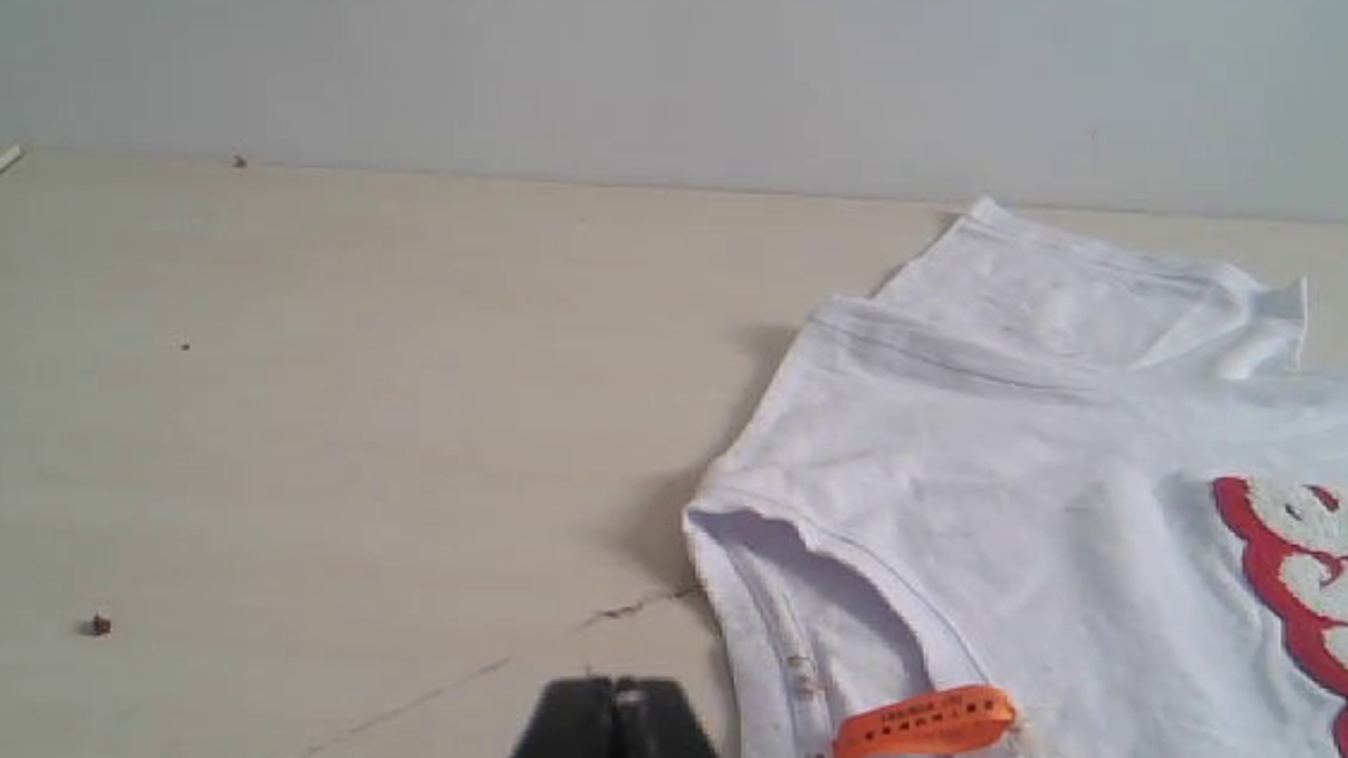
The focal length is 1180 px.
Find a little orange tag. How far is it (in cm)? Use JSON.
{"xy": [927, 723], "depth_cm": 32.6}
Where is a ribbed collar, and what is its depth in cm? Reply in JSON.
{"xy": [735, 622], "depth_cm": 38.2}
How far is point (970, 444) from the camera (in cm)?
47.1
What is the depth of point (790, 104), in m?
0.64
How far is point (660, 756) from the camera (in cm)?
9.7
